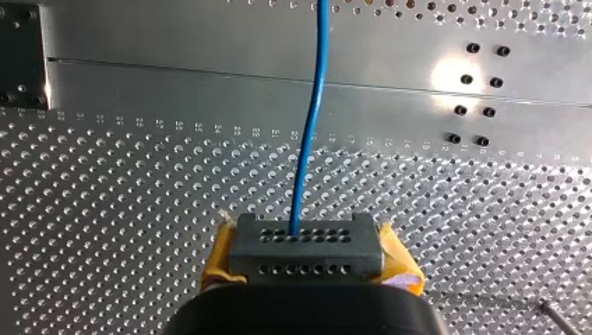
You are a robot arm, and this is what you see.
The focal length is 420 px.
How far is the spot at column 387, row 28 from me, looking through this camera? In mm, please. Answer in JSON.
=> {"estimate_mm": 408}
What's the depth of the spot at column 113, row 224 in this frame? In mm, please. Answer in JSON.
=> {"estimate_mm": 470}
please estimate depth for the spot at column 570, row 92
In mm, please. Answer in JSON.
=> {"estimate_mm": 428}
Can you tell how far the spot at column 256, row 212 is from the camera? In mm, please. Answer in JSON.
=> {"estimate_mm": 465}
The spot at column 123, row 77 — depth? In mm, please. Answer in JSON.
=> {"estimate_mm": 421}
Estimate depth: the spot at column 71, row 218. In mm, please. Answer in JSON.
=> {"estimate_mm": 466}
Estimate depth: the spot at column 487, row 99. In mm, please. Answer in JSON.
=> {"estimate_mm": 430}
